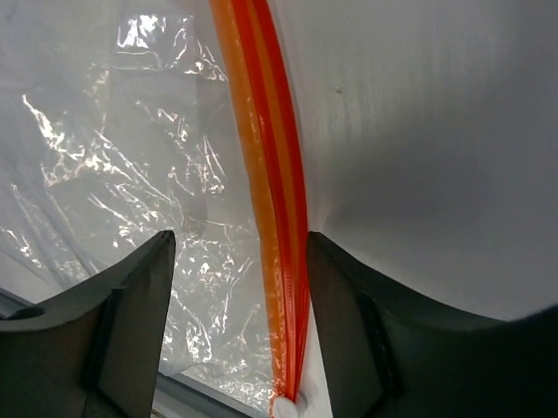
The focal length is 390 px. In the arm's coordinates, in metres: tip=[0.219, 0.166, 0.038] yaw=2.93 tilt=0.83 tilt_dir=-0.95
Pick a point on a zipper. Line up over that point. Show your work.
Zipper: pixel (271, 176)
Spot straight below the gripper: (264, 225)
Offset right in the picture: about 0.002 m
Offset up in the picture: about 0.022 m
Picture right, in the arm's axes = (cos(yaw), sin(yaw)) = (cos(2.93), sin(2.93)) = (-0.978, 0.210)
Picture up, in the arm's axes = (-sin(yaw), cos(yaw)) = (-0.210, -0.978)
Move = offset right * picture right + offset up * picture up = 0.002 * (-0.978, 0.210) + 0.022 * (-0.210, -0.978) = (-0.007, -0.021) m
Goal = tip + move = (0.219, 0.166) + (-0.007, -0.021) = (0.212, 0.145) m
Distance to move = sqrt((-0.007)^2 + (-0.021)^2) = 0.022 m
Lined up already (within 0.02 m)? 0.022 >= 0.02, so no
